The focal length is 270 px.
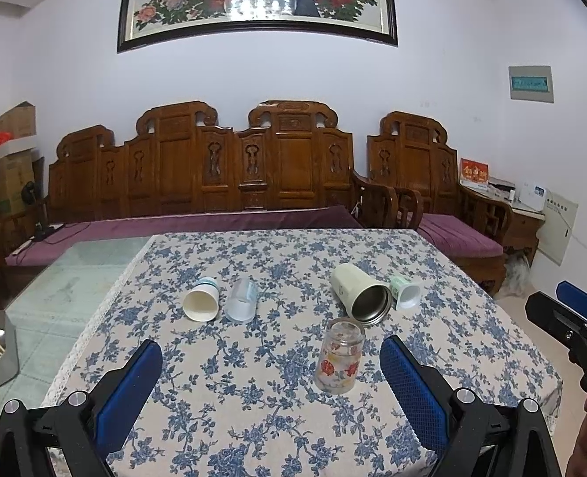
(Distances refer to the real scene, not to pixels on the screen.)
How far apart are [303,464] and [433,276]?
607 millimetres

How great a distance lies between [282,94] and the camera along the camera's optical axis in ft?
4.829

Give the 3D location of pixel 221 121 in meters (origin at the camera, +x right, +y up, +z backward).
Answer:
(-0.417, 0.715, -1.486)

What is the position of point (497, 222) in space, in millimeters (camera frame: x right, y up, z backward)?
(1211, 125, -1270)

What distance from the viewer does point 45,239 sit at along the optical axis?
3.669 feet

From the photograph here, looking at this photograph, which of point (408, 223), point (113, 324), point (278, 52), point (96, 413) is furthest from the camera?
point (278, 52)

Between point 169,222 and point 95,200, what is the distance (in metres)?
0.663

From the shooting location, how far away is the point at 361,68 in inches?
56.98

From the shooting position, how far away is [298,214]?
1.469m

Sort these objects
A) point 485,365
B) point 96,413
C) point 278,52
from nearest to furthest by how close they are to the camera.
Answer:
point 96,413, point 485,365, point 278,52

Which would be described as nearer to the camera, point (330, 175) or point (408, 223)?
point (408, 223)

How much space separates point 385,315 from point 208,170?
1330 millimetres

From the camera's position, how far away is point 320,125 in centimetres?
155.0

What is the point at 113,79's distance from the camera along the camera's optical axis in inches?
50.01

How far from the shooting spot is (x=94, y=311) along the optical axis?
480mm

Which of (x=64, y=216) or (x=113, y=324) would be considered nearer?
(x=113, y=324)

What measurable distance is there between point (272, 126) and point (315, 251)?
3.313 ft

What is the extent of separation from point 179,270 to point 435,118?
6.058ft

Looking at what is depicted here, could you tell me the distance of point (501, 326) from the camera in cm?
47.3

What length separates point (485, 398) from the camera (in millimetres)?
309

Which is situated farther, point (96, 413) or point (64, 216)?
point (64, 216)

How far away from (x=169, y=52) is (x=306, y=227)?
1.393 meters

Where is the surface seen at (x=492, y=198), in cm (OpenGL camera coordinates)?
(123.0, 27.4, -132.9)
